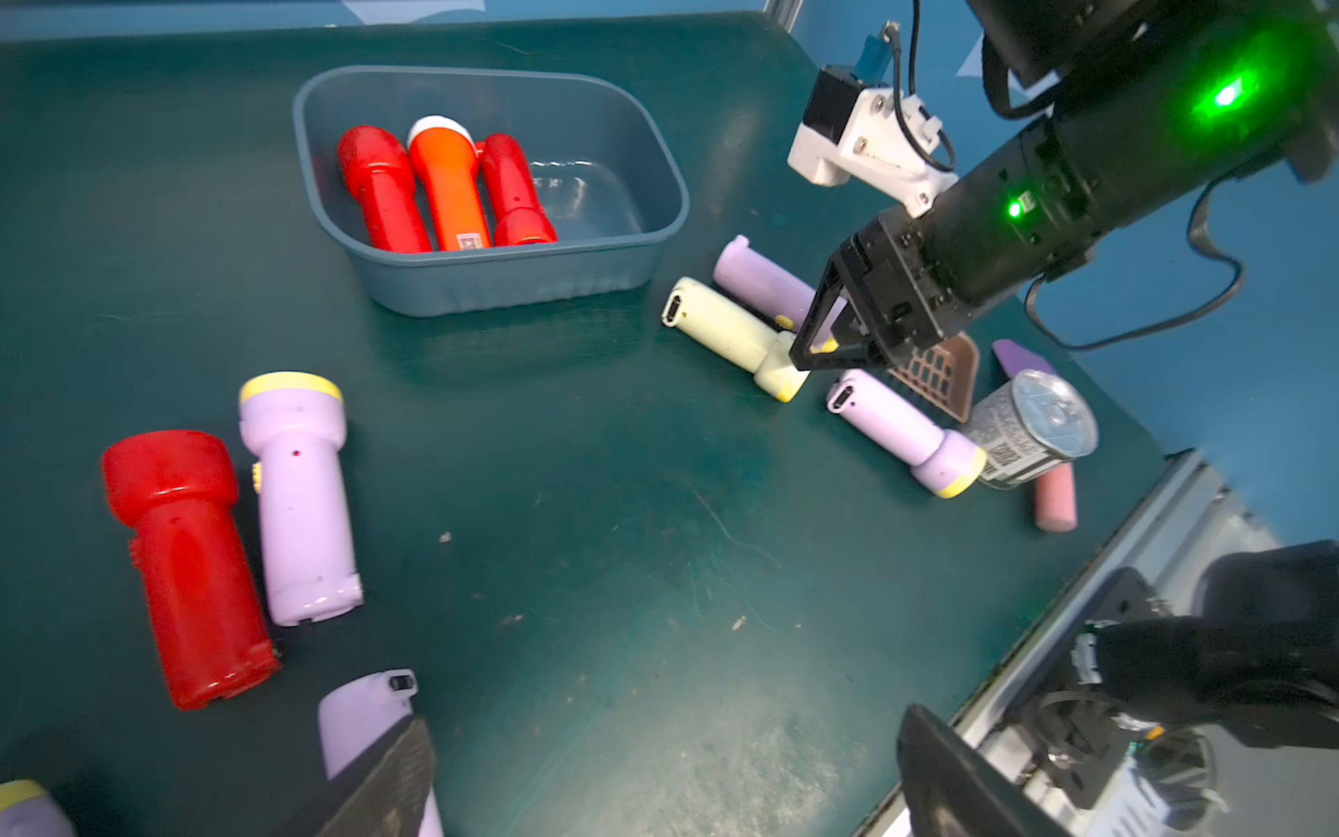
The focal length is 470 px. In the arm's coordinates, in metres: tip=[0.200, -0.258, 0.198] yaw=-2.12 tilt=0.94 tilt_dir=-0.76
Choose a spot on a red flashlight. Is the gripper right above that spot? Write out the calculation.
Red flashlight: pixel (169, 475)
Spot straight below the gripper: (571, 686)
Offset right in the image: about -0.189 m
Offset up in the image: about 0.083 m
Image right, in the arm's axes = (cos(yaw), sin(yaw)) = (cos(-2.12), sin(-2.12)) = (-0.522, -0.853)
Image up, in the arm's axes = (-sin(yaw), cos(yaw)) = (0.853, -0.522)
Move = offset right * image right + offset up * image up = -0.189 * (-0.522, -0.853) + 0.083 * (0.853, -0.522) = (0.169, 0.118) m
Goal = tip + move = (0.200, -0.258) + (0.169, 0.118) = (0.369, -0.140) m
Length of the move = sqrt(0.169^2 + 0.118^2) = 0.206 m
Lined up (within 0.02 m)? 0.206 >= 0.02, so no
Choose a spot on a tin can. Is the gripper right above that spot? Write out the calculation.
Tin can: pixel (1034, 425)
Spot straight below the gripper: (571, 686)
Offset right in the image: about 0.316 m
Offset up in the image: about 0.156 m
Image right, in the arm's axes = (cos(yaw), sin(yaw)) = (cos(-2.12), sin(-2.12)) = (-0.522, -0.853)
Image up, in the arm's axes = (-sin(yaw), cos(yaw)) = (0.853, -0.522)
Move = offset right * image right + offset up * image up = 0.316 * (-0.522, -0.853) + 0.156 * (0.853, -0.522) = (-0.032, -0.351) m
Goal = tip + move = (0.200, -0.258) + (-0.032, -0.351) = (0.168, -0.609) m
Length of the move = sqrt((-0.032)^2 + (-0.351)^2) = 0.352 m
Lined up (within 0.02 m)? 0.352 >= 0.02, so no
